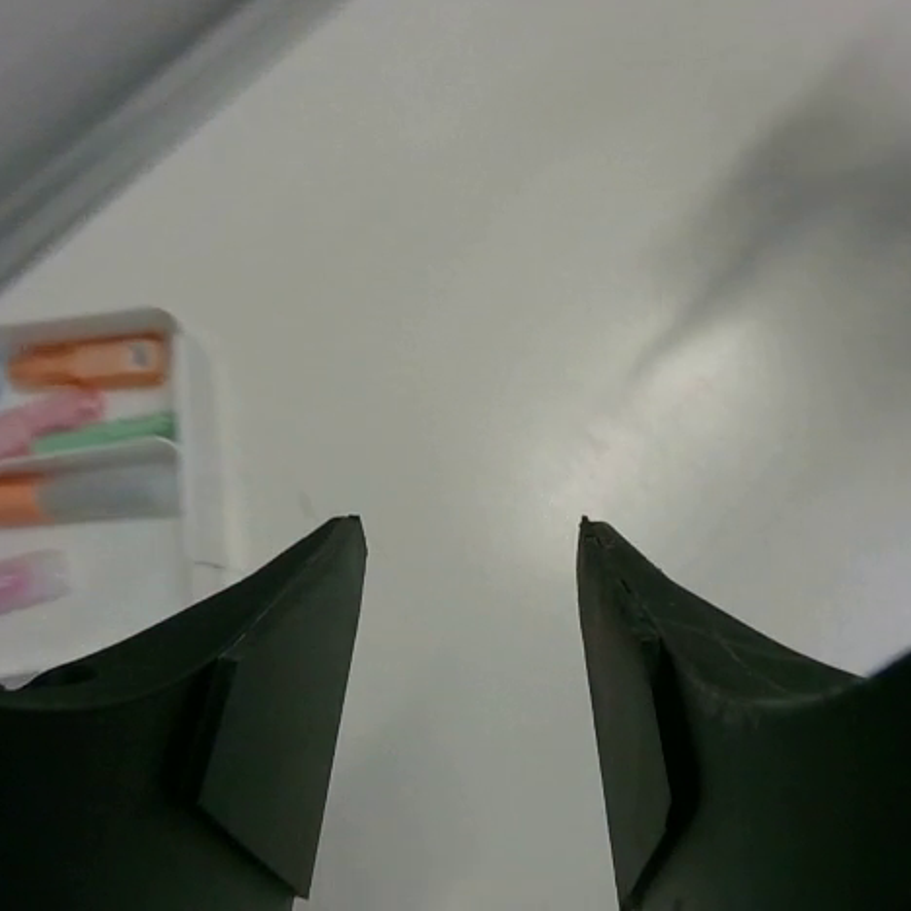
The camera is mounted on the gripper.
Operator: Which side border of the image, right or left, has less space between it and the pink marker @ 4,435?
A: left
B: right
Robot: A: left
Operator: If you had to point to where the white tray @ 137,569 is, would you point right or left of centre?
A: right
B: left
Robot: B: left
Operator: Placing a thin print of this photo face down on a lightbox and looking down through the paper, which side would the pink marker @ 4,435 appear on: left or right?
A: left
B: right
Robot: B: right
